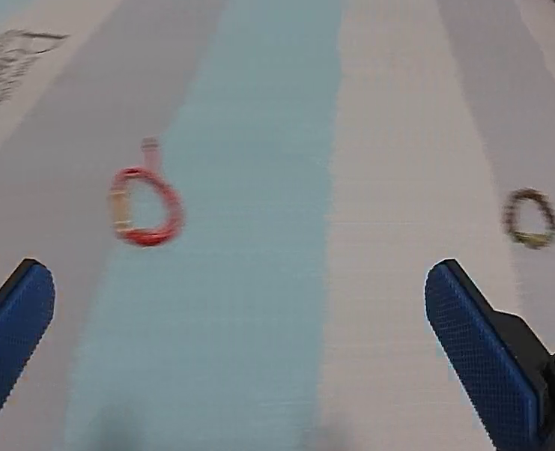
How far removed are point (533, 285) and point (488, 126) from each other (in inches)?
7.39

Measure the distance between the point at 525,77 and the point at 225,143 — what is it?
389 mm

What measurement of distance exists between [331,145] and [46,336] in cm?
27.9

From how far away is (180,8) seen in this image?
21.00 inches

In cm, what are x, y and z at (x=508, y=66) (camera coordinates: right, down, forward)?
(29.9, -18.9, 51.1)

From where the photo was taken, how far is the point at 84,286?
0.30 meters

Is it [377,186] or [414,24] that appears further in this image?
[414,24]

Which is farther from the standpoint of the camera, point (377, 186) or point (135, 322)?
point (377, 186)

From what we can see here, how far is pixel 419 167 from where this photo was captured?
0.39m

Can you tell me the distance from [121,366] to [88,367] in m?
0.02

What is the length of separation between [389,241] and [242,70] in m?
0.24

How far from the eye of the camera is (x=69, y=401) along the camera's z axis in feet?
0.83

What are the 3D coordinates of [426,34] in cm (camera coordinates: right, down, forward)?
(19.7, -23.7, 53.6)

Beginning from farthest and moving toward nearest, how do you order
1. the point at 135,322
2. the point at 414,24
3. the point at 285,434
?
the point at 414,24
the point at 135,322
the point at 285,434

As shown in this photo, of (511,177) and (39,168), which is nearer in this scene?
(39,168)

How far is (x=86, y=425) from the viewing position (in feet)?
0.80

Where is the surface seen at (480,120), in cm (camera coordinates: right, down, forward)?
(21.3, -10.1, 44.0)

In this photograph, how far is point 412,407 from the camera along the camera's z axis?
10.61 inches

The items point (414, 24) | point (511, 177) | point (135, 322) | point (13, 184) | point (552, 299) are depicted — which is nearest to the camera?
point (135, 322)

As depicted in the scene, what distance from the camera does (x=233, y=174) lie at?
0.37m

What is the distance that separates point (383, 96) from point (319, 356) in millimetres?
282

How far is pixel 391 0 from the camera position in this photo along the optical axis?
0.58 metres

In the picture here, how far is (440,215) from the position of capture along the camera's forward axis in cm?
36.0
